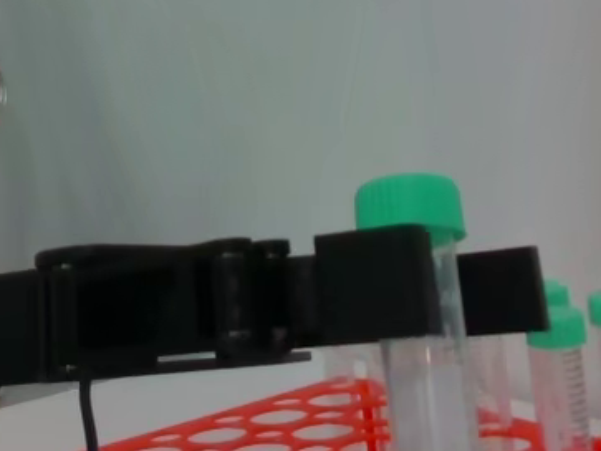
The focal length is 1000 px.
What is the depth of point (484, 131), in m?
0.661
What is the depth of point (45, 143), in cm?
119.0
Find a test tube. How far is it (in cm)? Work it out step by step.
Position in the image: (557, 357)
Edges: (535, 403), (586, 399)
Size in the image = √((586 − 535)² + (403 − 399)²) = 51 px
Real size ≈ 1.9 cm
Distance from the camera = focal length × real size / size in the image = 1000 × 1.9 / 51 = 37.3 cm
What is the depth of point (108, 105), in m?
1.047
